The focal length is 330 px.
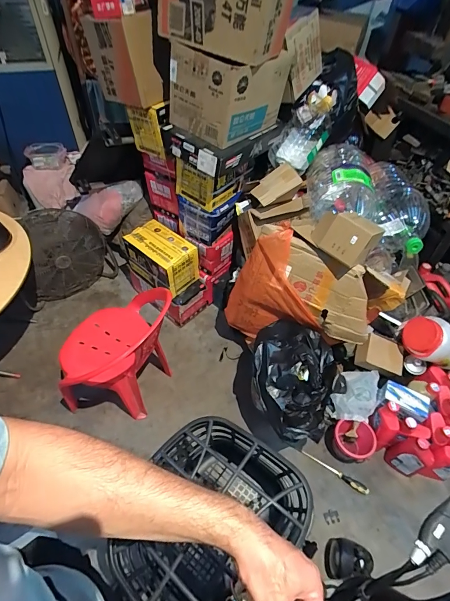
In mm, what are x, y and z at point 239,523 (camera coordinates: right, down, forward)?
(14, 223, 335)

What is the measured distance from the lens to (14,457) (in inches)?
11.45

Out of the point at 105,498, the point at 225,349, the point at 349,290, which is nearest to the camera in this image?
the point at 105,498

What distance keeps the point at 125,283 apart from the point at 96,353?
71.2cm

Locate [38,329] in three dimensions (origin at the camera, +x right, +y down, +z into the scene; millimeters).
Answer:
(-968, 153, 1731)

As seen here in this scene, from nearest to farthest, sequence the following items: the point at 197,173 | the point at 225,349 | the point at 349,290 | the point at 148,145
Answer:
the point at 349,290
the point at 197,173
the point at 148,145
the point at 225,349

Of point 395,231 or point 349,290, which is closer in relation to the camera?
point 349,290

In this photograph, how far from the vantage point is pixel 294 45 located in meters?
1.294

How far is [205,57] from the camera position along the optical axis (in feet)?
3.549

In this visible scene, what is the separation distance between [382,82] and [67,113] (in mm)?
1675

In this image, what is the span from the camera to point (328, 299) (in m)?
1.194

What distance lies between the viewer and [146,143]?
4.873ft

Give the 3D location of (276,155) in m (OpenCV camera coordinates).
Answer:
(0.228, -0.648, 1.495)

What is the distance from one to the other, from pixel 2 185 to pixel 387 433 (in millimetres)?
2220

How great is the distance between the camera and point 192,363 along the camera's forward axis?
65.10 inches

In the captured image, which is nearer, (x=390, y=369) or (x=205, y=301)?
(x=390, y=369)

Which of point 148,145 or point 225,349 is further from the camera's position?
point 225,349

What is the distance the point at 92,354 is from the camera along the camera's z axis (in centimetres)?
130.6

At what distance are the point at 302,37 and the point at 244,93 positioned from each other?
452 mm

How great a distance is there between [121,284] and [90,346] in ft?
2.261

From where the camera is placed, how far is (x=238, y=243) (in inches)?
64.89

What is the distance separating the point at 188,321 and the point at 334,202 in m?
0.929

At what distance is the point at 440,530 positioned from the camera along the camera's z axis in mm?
321
